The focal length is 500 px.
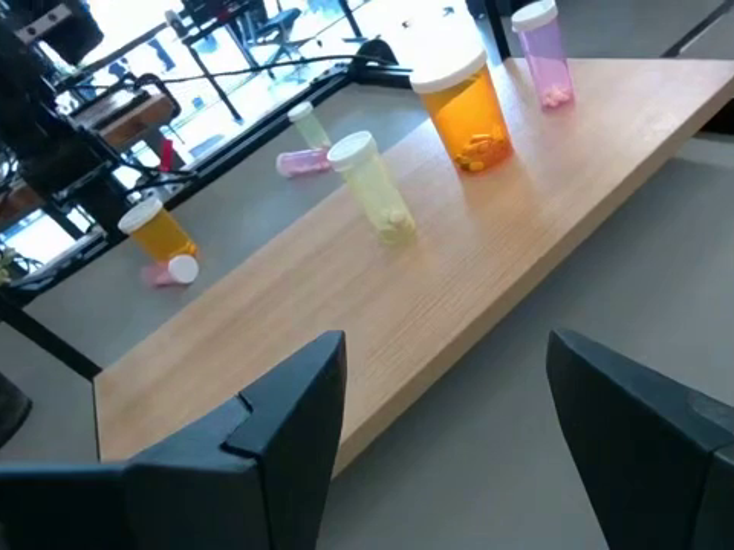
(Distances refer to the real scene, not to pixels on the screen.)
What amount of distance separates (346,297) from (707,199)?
0.681 feet

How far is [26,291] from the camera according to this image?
0.640 metres

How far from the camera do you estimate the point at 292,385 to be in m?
0.079

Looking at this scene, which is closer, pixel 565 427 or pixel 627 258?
pixel 565 427

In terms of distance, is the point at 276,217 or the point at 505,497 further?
the point at 276,217

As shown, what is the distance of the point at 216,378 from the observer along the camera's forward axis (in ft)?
0.911

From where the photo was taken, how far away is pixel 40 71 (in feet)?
1.372

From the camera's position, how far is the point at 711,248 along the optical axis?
23.8 cm

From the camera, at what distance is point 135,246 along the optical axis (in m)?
0.636

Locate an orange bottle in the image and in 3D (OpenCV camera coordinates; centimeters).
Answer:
[464, 107], at (5.4, -9.4, 27.5)

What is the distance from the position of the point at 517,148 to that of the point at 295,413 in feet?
0.888

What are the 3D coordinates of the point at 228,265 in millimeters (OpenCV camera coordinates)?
(-130, -10, 486)

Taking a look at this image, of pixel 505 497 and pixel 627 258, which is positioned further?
pixel 627 258

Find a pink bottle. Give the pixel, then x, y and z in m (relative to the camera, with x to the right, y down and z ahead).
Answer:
(540, 54), at (0.106, -0.135, 0.295)

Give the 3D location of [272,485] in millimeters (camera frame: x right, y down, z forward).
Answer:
(-11, 26, 62)

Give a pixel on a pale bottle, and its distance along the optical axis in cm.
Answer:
(372, 184), 26.7 cm

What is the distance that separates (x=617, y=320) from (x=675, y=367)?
3.7cm

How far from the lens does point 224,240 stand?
533mm

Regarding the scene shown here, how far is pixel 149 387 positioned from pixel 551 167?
26.5 centimetres

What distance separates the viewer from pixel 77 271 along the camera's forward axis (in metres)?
0.665
